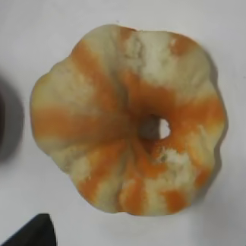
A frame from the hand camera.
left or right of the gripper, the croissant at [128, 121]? left
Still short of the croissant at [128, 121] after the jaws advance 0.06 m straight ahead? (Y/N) Y
